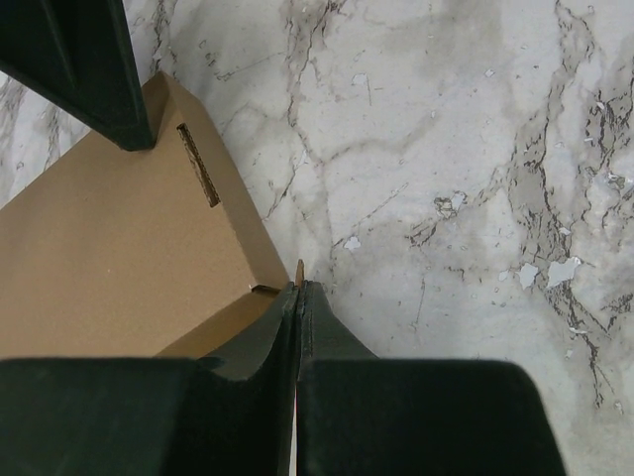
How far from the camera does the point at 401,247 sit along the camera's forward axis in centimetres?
15.9

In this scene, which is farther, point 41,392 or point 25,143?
point 25,143

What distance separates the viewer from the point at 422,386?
1.25 inches

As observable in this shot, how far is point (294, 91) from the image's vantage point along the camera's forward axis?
202 millimetres

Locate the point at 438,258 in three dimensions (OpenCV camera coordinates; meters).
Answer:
(0.046, 0.006, 0.152)

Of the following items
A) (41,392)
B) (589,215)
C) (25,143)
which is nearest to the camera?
(41,392)

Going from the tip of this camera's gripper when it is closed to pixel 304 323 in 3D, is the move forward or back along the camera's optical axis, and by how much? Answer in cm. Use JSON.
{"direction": "back", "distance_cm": 4.8}

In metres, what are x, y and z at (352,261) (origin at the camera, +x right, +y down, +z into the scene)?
(0.013, 0.008, 0.165)

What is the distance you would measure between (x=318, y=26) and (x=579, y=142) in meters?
0.141

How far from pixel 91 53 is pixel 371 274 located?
142mm

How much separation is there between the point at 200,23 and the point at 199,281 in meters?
0.184

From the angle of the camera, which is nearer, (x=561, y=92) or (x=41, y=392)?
(x=41, y=392)

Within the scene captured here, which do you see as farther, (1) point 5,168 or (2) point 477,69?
(1) point 5,168

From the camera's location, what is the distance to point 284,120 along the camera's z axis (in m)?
0.199

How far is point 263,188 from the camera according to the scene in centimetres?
19.2

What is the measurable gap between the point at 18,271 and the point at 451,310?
20.9 centimetres

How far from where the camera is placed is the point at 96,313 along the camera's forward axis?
167 mm

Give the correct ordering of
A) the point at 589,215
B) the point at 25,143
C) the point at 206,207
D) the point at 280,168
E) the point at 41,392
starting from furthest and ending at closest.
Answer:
the point at 25,143, the point at 280,168, the point at 206,207, the point at 589,215, the point at 41,392

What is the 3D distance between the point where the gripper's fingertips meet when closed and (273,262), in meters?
0.025

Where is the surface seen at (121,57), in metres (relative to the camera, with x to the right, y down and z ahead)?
(-0.081, -0.075, 0.156)

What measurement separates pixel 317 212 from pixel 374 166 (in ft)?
0.108

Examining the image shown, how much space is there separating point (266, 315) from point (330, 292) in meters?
0.062

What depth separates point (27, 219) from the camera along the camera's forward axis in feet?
0.668

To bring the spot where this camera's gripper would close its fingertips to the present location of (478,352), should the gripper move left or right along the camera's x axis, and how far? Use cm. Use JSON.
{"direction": "right", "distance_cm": 6.4}

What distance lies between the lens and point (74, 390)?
0.032 metres

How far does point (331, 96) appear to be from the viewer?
192 mm

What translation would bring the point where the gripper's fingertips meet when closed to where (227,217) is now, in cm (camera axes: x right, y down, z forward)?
(-3.0, -2.9, 0.7)
